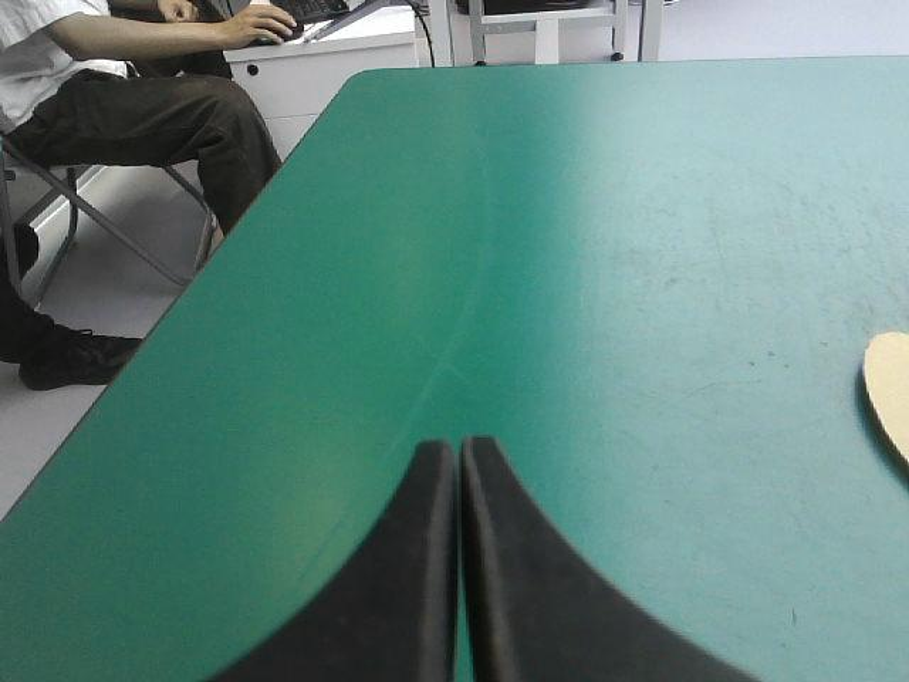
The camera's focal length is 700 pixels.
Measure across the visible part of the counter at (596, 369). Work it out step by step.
Physical size ≈ 39.6 cm
Opposite edges: (127, 369), (855, 369)
Size in pixels = 855 − 127 = 728 px
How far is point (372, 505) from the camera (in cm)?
32.0
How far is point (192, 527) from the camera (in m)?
0.32
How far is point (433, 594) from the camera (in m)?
0.07
